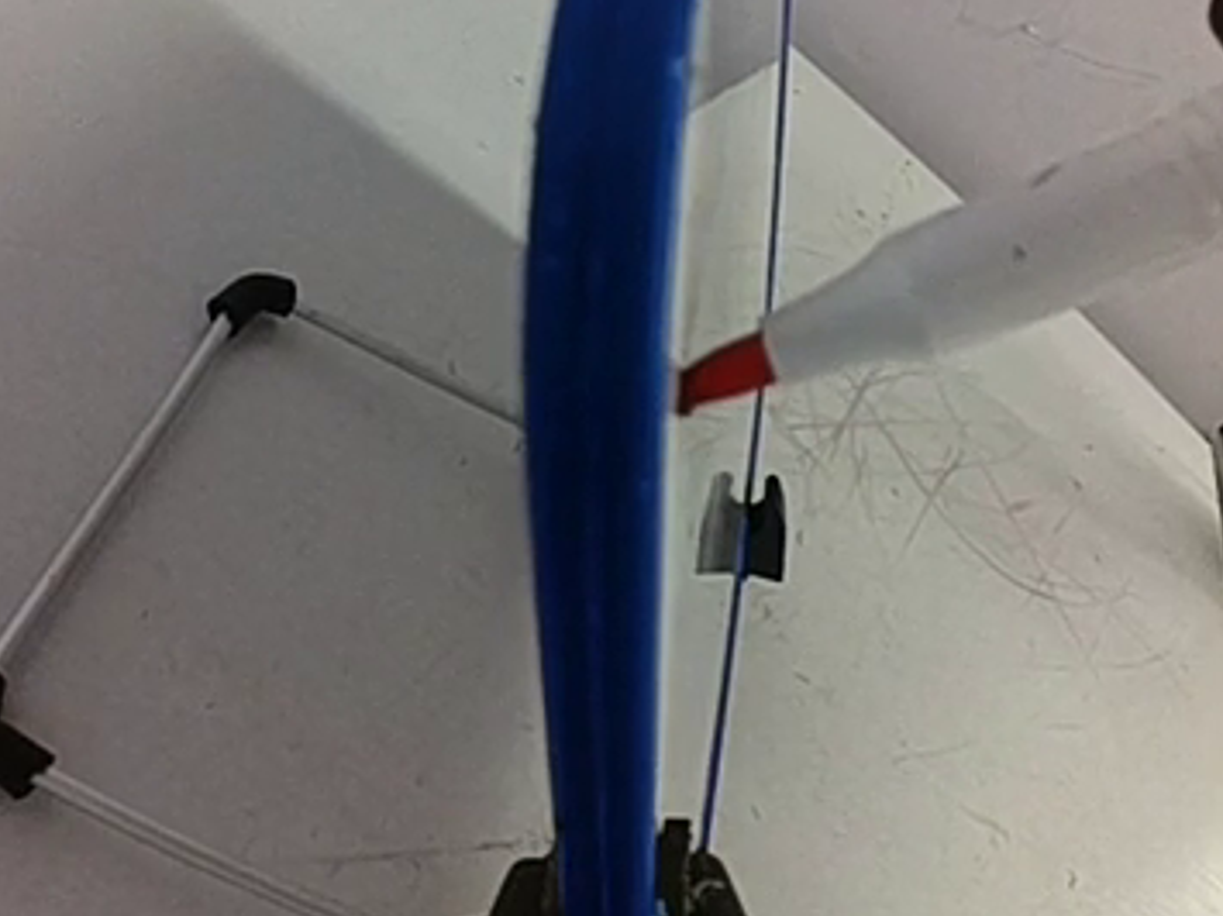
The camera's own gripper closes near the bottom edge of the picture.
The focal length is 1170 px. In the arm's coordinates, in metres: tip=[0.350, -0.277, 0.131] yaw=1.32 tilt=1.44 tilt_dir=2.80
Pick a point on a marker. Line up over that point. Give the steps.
Marker: at (1035, 235)
Going straight down, the gripper lands at: (629, 893)
Offset right in the picture ≈ -0.015 m (measured in the arm's xy plane; from this camera angle, the point appears right of the landing spot)
Offset up in the picture ≈ 0.006 m
Picture right, in the arm's axes = (cos(yaw), sin(yaw)) = (cos(1.32), sin(1.32)) = (0.248, 0.969)
Picture up, in the arm's axes = (-sin(yaw), cos(yaw)) = (-0.969, 0.248)
Move = offset right × picture right + offset up × picture up = -0.015 × (0.248, 0.969) + 0.006 × (-0.969, 0.248) = (-0.010, -0.013) m
Goal = tip + move = (0.350, -0.277) + (-0.010, -0.013) = (0.340, -0.290) m
Distance to move = √((-0.010)² + (-0.013)²) = 0.016 m
Lined up to begin with (within 0.02 m)? 0.016 < 0.02, so yes
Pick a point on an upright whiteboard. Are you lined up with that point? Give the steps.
Upright whiteboard: at (604, 356)
Going straight down, the gripper lands at: (629, 893)
Offset right in the picture ≈ -0.038 m
Offset up in the picture ≈ -0.010 m (measured in the arm's xy plane; from this camera angle, the point appears above the landing spot)
Picture right, in the arm's axes = (cos(yaw), sin(yaw)) = (cos(1.32), sin(1.32)) = (0.248, 0.969)
Picture up, in the arm's axes = (-sin(yaw), cos(yaw)) = (-0.969, 0.248)
Move = offset right × picture right + offset up × picture up = -0.038 × (0.248, 0.969) + (-0.010) × (-0.969, 0.248) = (0.000, -0.039) m
Goal = tip + move = (0.350, -0.277) + (0.000, -0.039) = (0.350, -0.316) m
Distance to move = √(0.000² + (-0.039)²) = 0.039 m
Lined up (within 0.02 m)? 0.039 ≥ 0.02, so no
